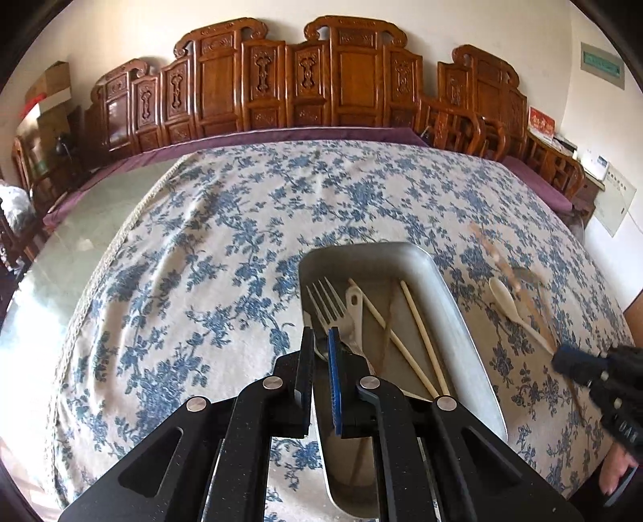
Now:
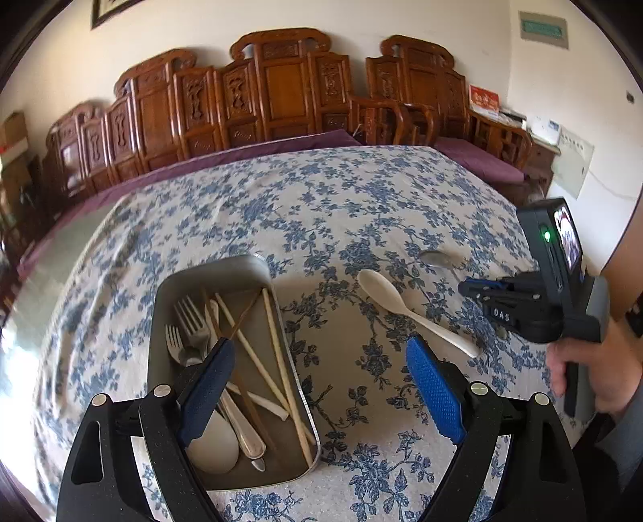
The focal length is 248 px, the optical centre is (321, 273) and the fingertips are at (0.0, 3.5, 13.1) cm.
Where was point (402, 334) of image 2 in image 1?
[517, 340]
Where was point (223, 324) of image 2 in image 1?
[366, 316]
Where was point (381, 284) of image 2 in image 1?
[504, 293]
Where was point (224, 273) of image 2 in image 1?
[368, 258]
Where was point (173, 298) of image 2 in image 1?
[306, 278]
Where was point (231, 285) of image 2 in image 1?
[368, 273]
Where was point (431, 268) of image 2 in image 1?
[528, 284]
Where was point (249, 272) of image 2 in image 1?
[397, 262]
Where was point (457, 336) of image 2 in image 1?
[553, 347]
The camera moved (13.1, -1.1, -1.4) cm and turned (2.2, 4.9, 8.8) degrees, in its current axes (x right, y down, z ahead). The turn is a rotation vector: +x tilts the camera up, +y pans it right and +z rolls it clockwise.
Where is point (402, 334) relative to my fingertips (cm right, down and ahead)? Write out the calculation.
Same point in image 1: (517, 340)
Lens distortion: too large to triangulate
Depth ≈ 23.6 cm
Right of the camera ≈ 8.2 cm
Down from the camera ≈ 6.1 cm
Offset = (right, down, depth) - fingertips = (8.2, 6.1, 23.6) - (0.0, 3.5, 13.1) = (8.2, 2.6, 10.5) cm
Between the fingers? no
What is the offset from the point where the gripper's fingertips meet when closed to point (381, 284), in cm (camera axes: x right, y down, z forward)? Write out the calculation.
Same point in image 1: (504, 293)
Lens distortion: too large to triangulate
Depth ≈ 26.6 cm
Right of the camera ≈ 6.6 cm
Down from the camera ≈ 1.2 cm
Offset = (right, down, depth) - fingertips = (6.6, 1.2, 26.6) - (0.0, 3.5, 13.1) = (6.6, -2.3, 13.5) cm
Between the fingers? no
